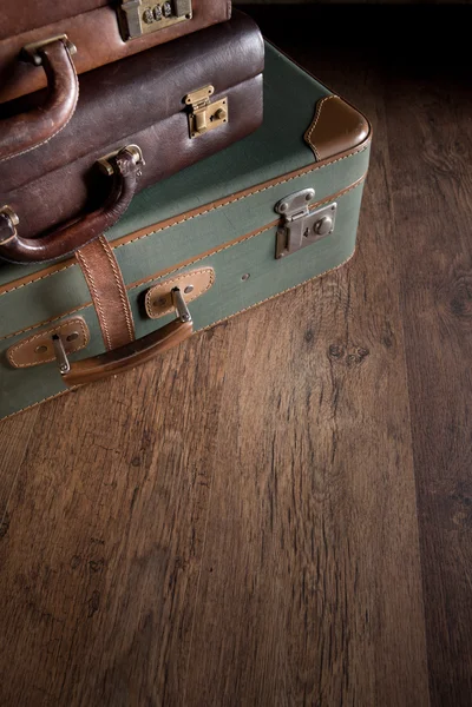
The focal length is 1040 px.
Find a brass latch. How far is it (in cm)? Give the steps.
Position in the image: (205, 111)
Edge pixels: (201, 134), (210, 86)
Apparent size = √((210 - 201)² + (134 - 86)²) = 49 px
True size ≈ 4.5 cm
Depth = focal length · true size / apparent size = 1040 · 4.5 / 49 = 95.5 cm
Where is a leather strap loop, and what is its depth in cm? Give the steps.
Position in the image: (107, 292)
Edge pixels: (93, 240), (123, 345)
Apparent size = √((123 - 93)² + (345 - 240)²) = 109 px
True size ≈ 10.0 cm
Depth = focal length · true size / apparent size = 1040 · 10.0 / 109 = 95.4 cm
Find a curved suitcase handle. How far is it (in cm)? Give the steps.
Position in the image: (128, 350)
Edge pixels: (63, 377), (191, 322)
Apparent size = √((191 - 63)² + (377 - 322)²) = 139 px
True size ≈ 13.0 cm
Depth = focal length · true size / apparent size = 1040 · 13.0 / 139 = 97.3 cm
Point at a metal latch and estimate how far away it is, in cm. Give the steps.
Position in the image: (302, 222)
Edge pixels: (275, 256), (334, 203)
Apparent size = √((334 - 275)² + (256 - 203)²) = 79 px
True size ≈ 8.0 cm
Depth = focal length · true size / apparent size = 1040 · 8.0 / 79 = 105.3 cm
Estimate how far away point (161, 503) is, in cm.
98.5
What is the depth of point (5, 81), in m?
0.847
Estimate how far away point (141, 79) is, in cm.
90.1
